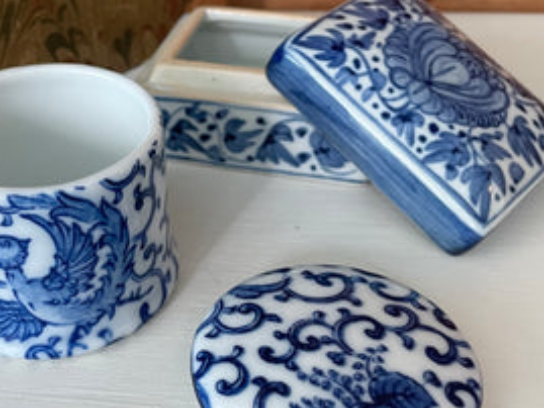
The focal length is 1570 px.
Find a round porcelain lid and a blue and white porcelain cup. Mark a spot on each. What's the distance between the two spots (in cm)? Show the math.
Round porcelain lid: at (336, 376), depth ≈ 32.6 cm
Blue and white porcelain cup: at (45, 209), depth ≈ 32.7 cm
Offset across the image ≈ 7.0 cm
Depth offset = 32.7 − 32.6 = 0.1 cm
Straight-line distance = √(offset across the image² + depth offset²) = √(7.0² + 0.1²) = 7.0 cm
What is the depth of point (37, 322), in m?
0.345
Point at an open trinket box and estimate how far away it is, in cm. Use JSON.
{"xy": [237, 97], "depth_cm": 40.7}
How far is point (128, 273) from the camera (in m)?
0.349
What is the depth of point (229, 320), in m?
0.343
